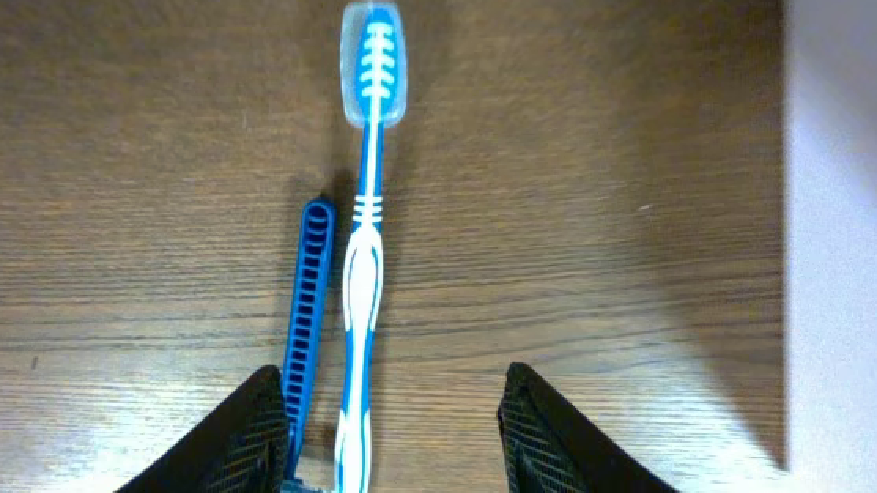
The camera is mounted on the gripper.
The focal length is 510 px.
<question>How far ahead of your fingertips is the toothbrush at x=373, y=54, counting only the way the gripper faces?
[A] 14.8 centimetres
[B] 9.0 centimetres</question>
<answer>B</answer>
<question>Shift needed to aim at the toothbrush at x=373, y=54, excluding any forward motion?
[A] left: 0.7 centimetres, down: 4.6 centimetres
[B] left: 0.7 centimetres, up: 4.6 centimetres</question>
<answer>B</answer>
